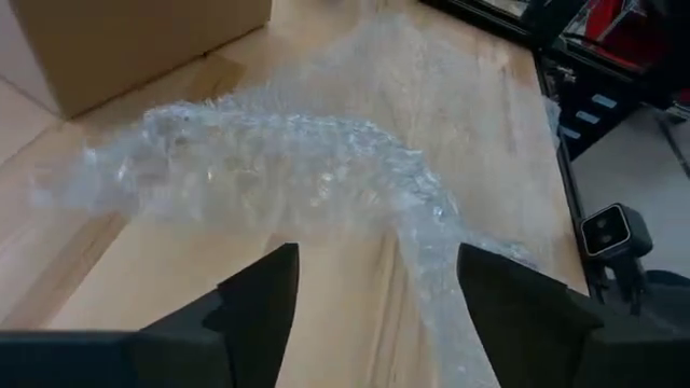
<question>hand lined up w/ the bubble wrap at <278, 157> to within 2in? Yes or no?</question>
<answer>No</answer>
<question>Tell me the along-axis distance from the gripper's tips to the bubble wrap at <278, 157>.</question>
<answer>~20.9cm</answer>
